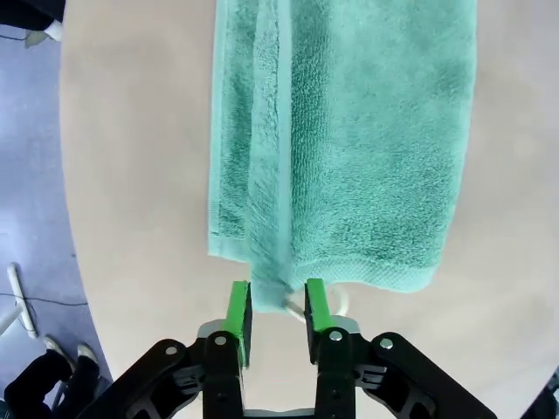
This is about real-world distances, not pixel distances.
[request] If I drew a straight line from the spot at (511, 140) to the spot at (291, 98), how long would it be? Round it.
[reply] 7 inches.
[request] Give the depth of the spot at (511, 140) relative to the camera. Round it.
[reply] 7 inches.
[request] what depth is the spot at (291, 98) at
Round it.
[reply] 7 inches.
[request] What's the depth to the spot at (458, 315)? Round it.
[reply] 10 inches.
[request] The spot at (214, 266) nearer to the lens than the spot at (103, 376)?
[reply] Yes.
[request] Distance from the spot at (103, 376) to the spot at (94, 129)? Round it.
[reply] 74 inches.
[request] Is the spot at (94, 129) less than 20 inches away from where the picture was taken?
[reply] Yes.
